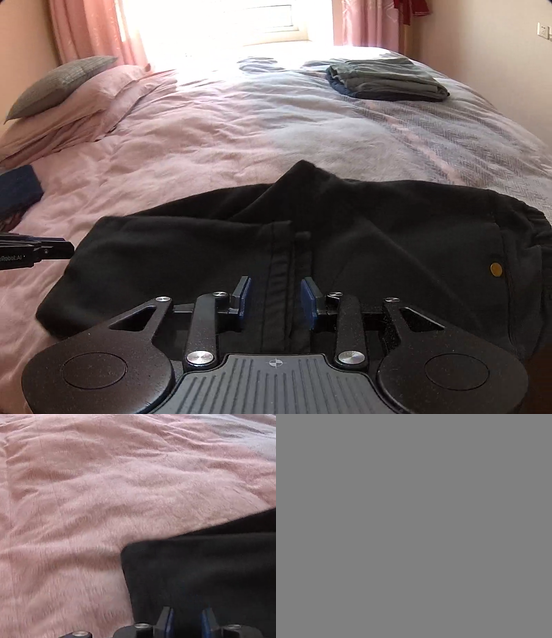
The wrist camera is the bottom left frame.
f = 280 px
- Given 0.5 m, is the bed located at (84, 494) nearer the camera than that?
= Yes
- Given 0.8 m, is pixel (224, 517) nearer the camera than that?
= Yes
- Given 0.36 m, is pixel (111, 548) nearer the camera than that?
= Yes
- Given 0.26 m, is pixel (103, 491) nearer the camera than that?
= No
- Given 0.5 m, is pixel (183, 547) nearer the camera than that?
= Yes
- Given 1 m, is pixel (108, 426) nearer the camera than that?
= Yes
